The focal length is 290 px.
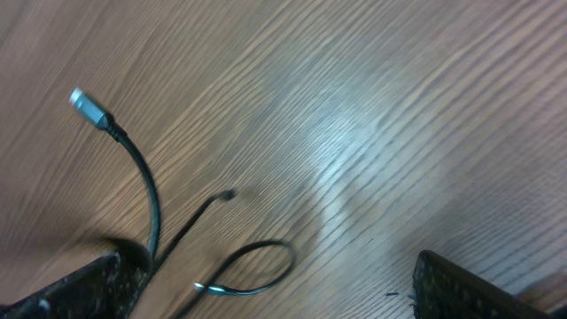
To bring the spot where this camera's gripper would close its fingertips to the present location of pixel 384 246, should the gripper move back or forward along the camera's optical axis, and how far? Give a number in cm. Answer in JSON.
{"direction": "forward", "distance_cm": 17.2}

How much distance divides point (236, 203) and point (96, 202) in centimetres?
22.4

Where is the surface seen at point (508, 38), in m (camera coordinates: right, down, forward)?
(0.191, -0.100, 0.239)

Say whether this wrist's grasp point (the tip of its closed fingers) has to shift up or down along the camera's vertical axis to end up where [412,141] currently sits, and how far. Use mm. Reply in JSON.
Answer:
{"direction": "up", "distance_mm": 50}

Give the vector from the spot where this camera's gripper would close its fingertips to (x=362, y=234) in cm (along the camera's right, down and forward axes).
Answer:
(7.8, 3.8, 18.0)

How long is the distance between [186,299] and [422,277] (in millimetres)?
325

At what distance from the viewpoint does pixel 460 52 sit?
25.1 cm

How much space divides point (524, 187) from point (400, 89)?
0.129 m

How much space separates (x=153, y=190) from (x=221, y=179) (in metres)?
0.102

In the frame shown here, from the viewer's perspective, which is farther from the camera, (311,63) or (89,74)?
(89,74)

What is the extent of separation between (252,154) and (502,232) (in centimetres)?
23.9

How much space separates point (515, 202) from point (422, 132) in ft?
0.299

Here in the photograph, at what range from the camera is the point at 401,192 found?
0.264m

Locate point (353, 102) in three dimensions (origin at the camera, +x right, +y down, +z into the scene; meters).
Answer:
(0.071, -0.055, 0.282)

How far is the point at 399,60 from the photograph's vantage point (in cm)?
26.9

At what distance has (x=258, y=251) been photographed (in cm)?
31.2

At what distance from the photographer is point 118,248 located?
0.383 metres

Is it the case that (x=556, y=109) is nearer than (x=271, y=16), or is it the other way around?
(x=556, y=109)

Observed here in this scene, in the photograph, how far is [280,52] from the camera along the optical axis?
1.023ft

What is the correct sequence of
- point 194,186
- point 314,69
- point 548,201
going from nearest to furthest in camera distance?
point 548,201
point 314,69
point 194,186

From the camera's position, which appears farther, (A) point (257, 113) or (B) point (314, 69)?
(A) point (257, 113)

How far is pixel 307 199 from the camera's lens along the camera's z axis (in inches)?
11.60

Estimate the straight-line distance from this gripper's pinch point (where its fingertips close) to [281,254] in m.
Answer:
0.218

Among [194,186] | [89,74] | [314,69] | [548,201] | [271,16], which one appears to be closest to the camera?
[548,201]

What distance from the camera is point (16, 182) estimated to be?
468mm

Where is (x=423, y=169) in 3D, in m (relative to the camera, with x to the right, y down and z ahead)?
(0.128, 0.010, 0.258)

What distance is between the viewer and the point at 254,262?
12.31 inches
